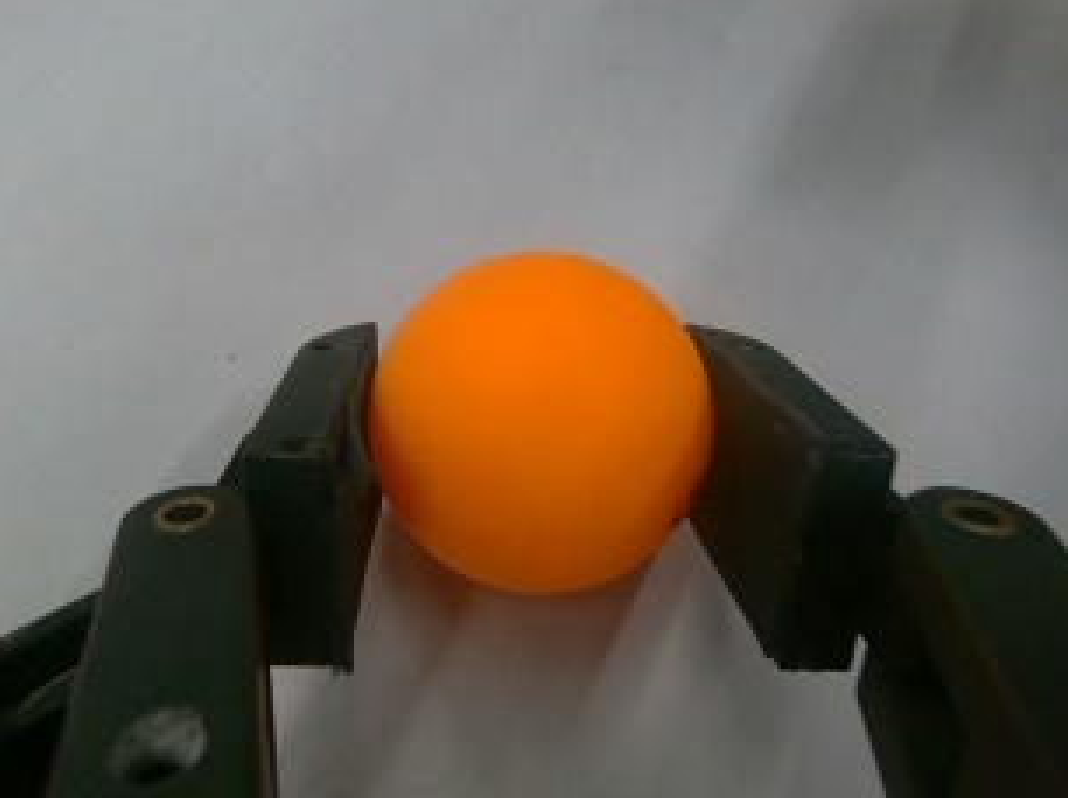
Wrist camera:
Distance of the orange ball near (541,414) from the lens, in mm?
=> Roughly 66 millimetres from the viewpoint.
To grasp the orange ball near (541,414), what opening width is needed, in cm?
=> roughly 3.2 centimetres
